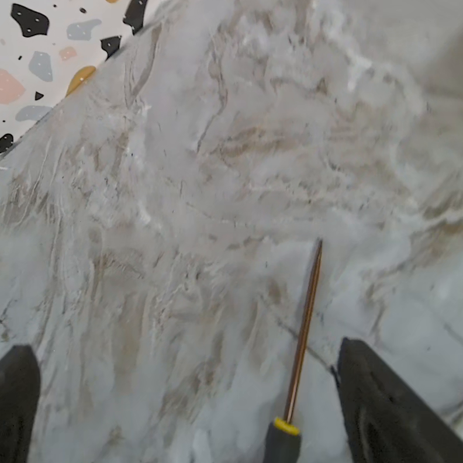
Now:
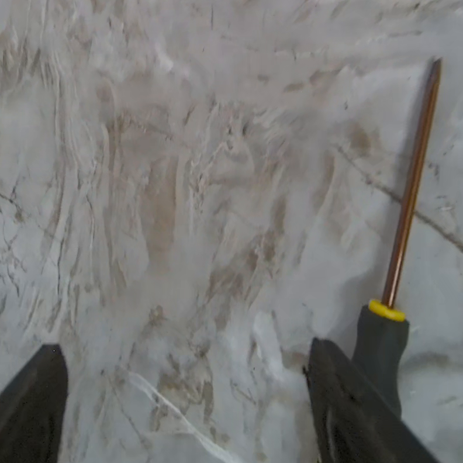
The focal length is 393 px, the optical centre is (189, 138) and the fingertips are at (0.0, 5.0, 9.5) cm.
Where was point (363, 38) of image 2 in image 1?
[278, 218]
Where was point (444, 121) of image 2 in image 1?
[325, 282]
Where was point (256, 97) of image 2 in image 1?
[207, 251]
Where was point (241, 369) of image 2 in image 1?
out of view
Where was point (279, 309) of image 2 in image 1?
[213, 428]
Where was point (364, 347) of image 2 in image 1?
[269, 458]
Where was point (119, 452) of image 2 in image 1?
out of view
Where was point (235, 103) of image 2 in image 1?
[192, 254]
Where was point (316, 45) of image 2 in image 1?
[248, 218]
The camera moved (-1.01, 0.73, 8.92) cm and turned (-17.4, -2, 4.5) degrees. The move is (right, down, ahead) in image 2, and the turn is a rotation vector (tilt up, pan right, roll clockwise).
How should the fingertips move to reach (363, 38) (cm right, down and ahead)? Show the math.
Same point in image 1: (278, 218)
Lens distortion: small
Without the rotation = (278, 218) rotated by (17.4, 2, -4.5) degrees = (293, 90)
Shift in x = 293 − 363 = -70 px
Pixels from centre = 293 − 189 = 104 px
Depth = (focal length × move right − pixels from centre × move ahead) / shift = (393 × (-1.01) − 104 × 8.92) / (-70) = (-396.93 − 927.68) / (-70) = -1324.61 / (-70) = 18.9 cm
Right of the camera ≈ 8.4 cm
Down from the camera ≈ -4.5 cm
From the fingertips = (right, down, depth) − fingertips = (8.4, -4.5, 18.9) − (0.0, 5.0, 9.5) = (8.4, -9.5, 9.4) cm
Between the fingers? no
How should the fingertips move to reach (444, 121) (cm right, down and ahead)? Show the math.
Same point in image 1: (325, 282)
Lens distortion: small
Without the rotation = (325, 282) rotated by (17.4, 2, -4.5) degrees = (338, 147)
Shift in x = 338 − 444 = -106 px
Pixels from centre = 338 − 189 = 149 px
Depth = (focal length × move right − pixels from centre × move ahead) / shift = (393 × (-1.01) − 149 × 8.92) / (-106) = (-396.93 − 1329.08) / (-106) = -1726.01 / (-106) = 16.3 cm
Right of the camera = (x − centre x) × depth / focal length = (444 − 189) × 16.3 / 393 = 10.6 cm
Down from the camera = (y − centre y) × depth / focal length = (121 − 138) × 16.3 / 393 = -0.7 cm
From the fingertips = (right, down, depth) − fingertips = (10.6, -0.7, 16.3) − (0.0, 5.0, 9.5) = (10.6, -5.7, 6.8) cm
Between the fingers? no
